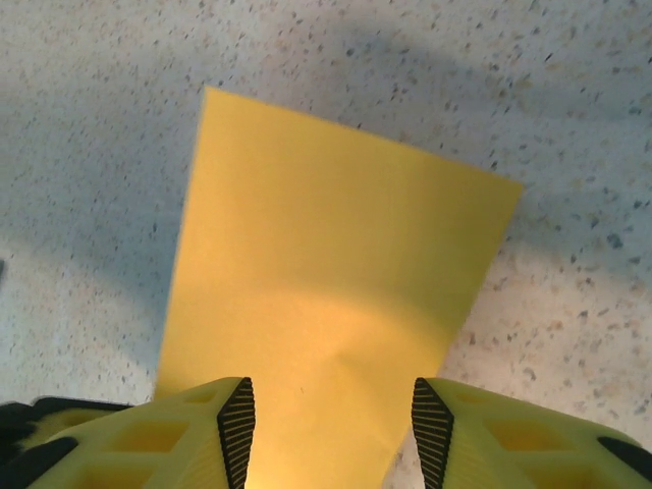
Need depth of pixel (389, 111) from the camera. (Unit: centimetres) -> 16
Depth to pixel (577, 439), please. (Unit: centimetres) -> 6
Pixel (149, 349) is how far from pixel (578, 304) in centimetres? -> 23
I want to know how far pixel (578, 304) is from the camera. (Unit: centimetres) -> 13
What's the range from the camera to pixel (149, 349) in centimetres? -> 24
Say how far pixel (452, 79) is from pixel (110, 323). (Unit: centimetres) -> 25
